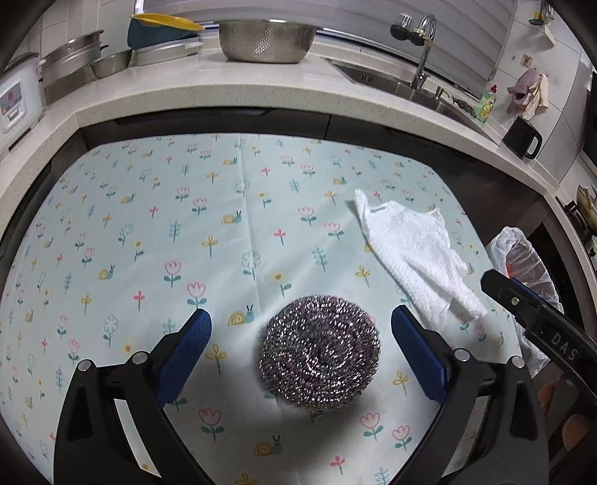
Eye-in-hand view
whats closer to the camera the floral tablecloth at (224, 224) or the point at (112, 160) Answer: The floral tablecloth at (224, 224)
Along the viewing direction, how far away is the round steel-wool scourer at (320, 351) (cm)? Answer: 11.4 centimeters
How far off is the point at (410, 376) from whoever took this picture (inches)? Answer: 5.6 inches
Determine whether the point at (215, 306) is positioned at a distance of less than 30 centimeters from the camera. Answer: Yep
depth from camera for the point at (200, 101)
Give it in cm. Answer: 29.1 centimeters
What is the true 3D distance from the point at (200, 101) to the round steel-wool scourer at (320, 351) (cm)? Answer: 37.4 centimeters
